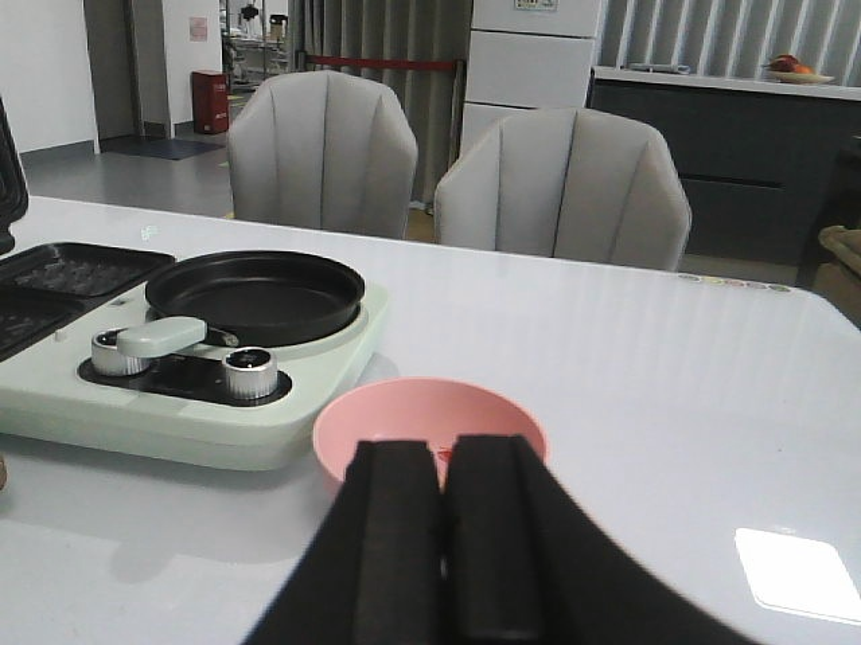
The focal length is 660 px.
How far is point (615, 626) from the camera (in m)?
0.07
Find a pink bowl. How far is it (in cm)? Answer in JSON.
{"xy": [432, 410], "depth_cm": 42.7}
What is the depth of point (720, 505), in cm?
42.4
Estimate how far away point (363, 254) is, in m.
0.85
